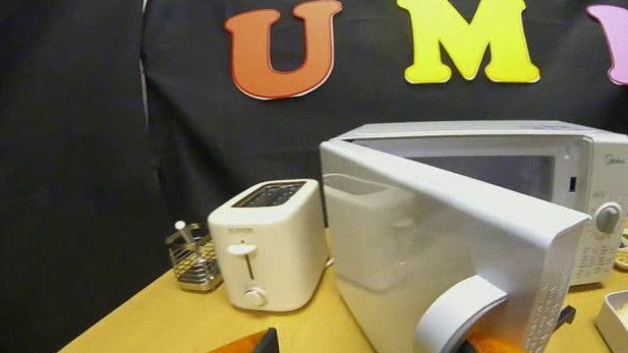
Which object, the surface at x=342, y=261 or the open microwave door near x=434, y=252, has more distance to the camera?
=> The surface at x=342, y=261.
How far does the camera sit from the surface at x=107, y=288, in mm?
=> Roughly 710 mm.
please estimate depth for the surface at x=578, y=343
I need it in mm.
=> Roughly 230 mm.
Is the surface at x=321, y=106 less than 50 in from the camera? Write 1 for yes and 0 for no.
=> 1
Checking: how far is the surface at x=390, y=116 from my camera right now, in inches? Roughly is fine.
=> Roughly 30 in.
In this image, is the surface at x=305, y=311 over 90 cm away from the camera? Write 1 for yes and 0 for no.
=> 0
